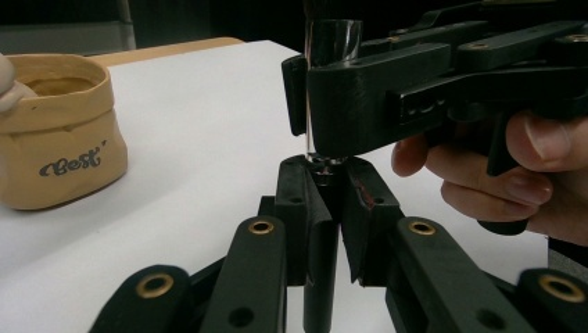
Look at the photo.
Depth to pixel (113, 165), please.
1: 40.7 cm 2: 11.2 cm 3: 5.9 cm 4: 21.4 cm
4
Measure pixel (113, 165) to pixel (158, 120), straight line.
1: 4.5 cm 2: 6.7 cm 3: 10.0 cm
3
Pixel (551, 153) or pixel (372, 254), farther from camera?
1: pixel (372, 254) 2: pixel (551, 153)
2
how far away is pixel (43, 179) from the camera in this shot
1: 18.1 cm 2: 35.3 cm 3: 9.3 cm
1
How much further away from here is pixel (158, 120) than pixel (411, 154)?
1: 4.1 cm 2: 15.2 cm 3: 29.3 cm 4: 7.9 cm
2
